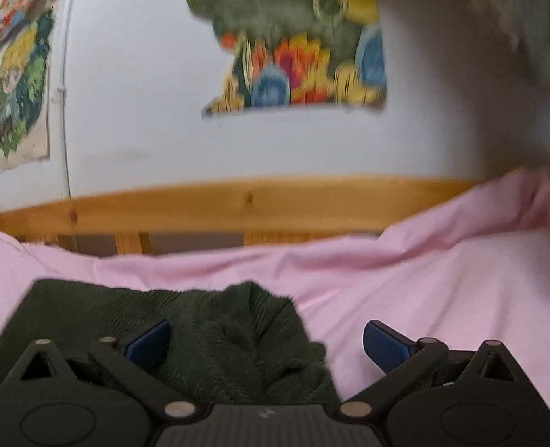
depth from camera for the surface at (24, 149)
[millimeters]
425

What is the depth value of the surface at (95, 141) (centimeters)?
42.0

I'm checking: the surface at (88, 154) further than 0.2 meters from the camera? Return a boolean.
True

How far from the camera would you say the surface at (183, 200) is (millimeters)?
373

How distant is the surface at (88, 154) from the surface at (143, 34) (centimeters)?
21.9

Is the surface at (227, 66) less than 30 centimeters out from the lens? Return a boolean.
False

